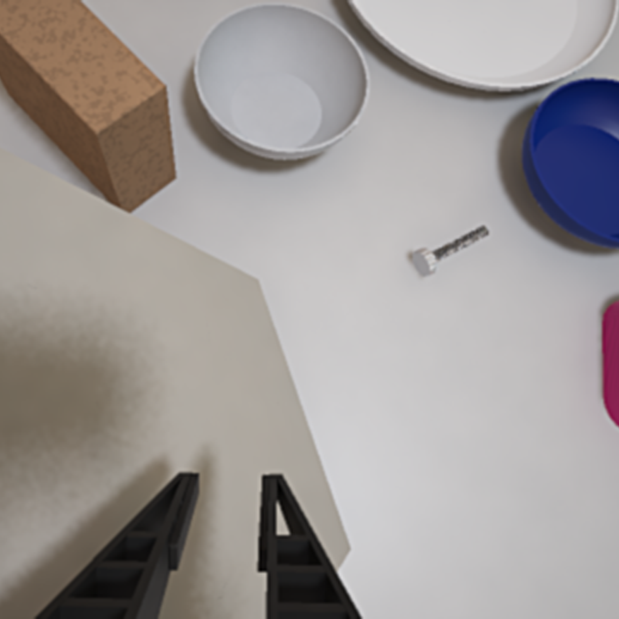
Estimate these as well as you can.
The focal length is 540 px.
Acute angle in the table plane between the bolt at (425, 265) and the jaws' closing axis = 30 deg
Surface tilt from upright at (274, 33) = 32 deg
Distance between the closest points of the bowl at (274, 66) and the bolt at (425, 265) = 8.7 cm
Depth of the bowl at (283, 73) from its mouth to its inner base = 3.7 cm
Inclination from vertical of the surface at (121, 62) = 90 deg
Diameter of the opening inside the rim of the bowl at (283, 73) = 11.0 cm
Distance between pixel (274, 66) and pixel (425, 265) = 18.1 cm
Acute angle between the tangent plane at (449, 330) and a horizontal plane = 0 deg
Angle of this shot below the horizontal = 71 deg
